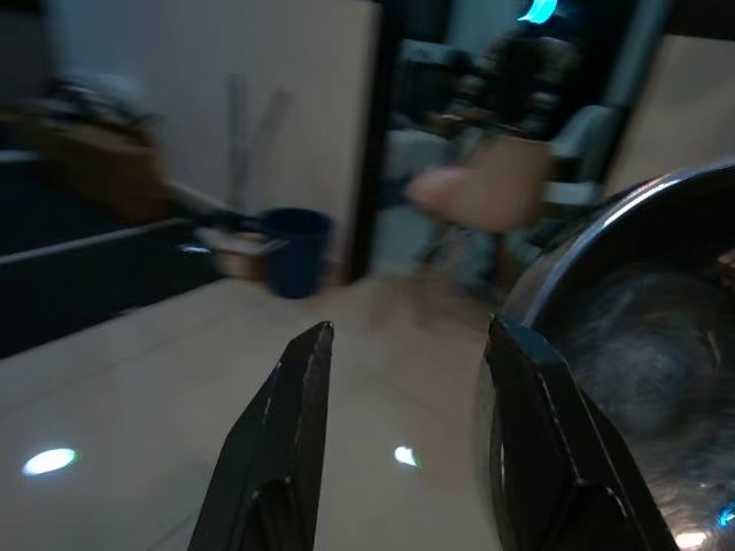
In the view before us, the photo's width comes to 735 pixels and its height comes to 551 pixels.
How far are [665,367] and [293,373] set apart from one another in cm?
13.3

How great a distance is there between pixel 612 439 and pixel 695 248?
0.11m

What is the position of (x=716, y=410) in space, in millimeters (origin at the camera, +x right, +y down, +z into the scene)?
(116, 45, 157)

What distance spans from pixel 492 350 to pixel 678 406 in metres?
0.09

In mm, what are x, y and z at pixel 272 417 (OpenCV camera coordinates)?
(-17, 24, 80)

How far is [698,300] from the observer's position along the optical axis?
0.513 ft

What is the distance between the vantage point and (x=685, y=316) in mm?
157

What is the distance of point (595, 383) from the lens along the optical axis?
0.502ft

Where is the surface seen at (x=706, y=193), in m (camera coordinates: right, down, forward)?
(0.097, -0.024, 0.135)

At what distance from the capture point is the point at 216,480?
2.78 inches

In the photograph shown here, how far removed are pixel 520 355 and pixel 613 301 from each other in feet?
0.27

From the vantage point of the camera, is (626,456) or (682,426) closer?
(626,456)

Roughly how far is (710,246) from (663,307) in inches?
0.96

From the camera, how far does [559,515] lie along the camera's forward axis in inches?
2.72

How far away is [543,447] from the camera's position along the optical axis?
74mm

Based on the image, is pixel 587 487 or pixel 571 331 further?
pixel 571 331

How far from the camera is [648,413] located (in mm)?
154

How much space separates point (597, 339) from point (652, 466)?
4.4 cm

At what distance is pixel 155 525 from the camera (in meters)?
0.88

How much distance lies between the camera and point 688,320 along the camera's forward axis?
15.7 cm
